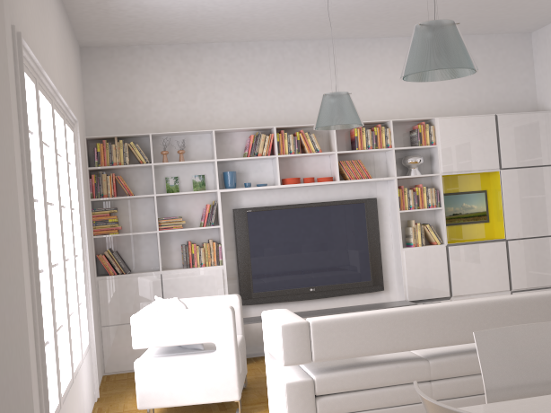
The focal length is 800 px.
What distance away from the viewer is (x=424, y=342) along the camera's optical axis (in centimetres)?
496

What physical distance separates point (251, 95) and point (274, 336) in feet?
14.8

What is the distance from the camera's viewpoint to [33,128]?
15.4 ft

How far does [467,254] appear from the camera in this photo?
9028mm

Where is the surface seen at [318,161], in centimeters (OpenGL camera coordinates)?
(49, 52, -909)

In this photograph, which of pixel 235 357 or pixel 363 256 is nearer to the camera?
pixel 235 357

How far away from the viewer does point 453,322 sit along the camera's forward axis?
5.00 metres

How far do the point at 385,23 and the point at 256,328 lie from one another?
3655mm

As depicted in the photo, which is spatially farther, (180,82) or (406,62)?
(180,82)

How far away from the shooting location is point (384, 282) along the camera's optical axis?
9.18 m

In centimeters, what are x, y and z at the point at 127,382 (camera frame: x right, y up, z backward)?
(-143, -172, -788)

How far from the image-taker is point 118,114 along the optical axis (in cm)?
884

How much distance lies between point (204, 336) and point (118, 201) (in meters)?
3.06

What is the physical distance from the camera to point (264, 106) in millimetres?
9100

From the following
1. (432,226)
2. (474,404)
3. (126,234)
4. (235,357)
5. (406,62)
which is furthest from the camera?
(432,226)

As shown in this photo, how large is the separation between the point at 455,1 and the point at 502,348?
17.1ft

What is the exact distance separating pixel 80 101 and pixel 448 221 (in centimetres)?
435

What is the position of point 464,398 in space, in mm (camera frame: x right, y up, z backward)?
(1201, -1219, -5004)

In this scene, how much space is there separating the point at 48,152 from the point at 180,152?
3.26 metres

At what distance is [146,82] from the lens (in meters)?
8.90

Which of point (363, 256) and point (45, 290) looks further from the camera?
point (363, 256)

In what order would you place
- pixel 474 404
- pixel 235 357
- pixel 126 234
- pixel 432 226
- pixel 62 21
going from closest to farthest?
pixel 474 404
pixel 235 357
pixel 62 21
pixel 126 234
pixel 432 226

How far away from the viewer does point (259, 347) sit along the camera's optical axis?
352 inches
